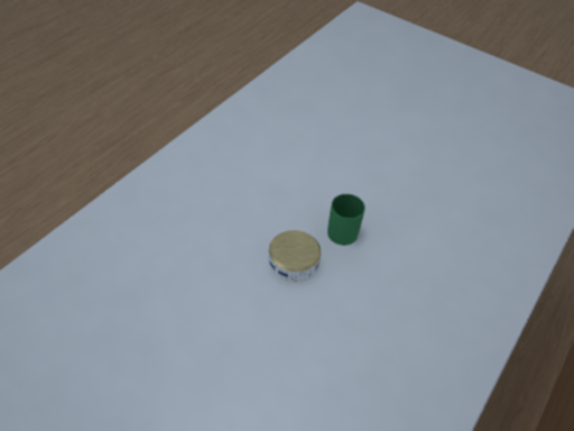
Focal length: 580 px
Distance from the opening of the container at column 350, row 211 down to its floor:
7 cm
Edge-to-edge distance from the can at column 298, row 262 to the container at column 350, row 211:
4 cm
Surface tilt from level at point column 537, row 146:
0 degrees
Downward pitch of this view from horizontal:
49 degrees
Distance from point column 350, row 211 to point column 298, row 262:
15 cm
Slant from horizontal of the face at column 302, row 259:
0 degrees
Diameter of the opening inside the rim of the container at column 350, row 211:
5 cm
